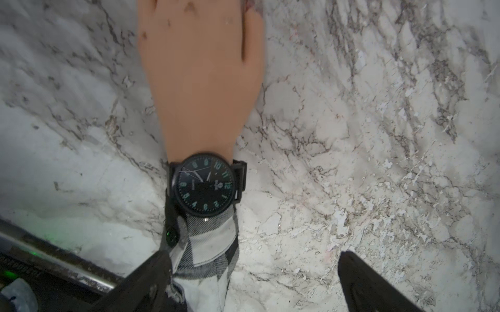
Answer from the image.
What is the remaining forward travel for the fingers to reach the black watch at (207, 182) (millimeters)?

36 mm

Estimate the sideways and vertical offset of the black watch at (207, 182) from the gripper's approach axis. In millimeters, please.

30 mm to the left and 22 mm up

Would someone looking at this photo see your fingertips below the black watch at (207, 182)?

yes

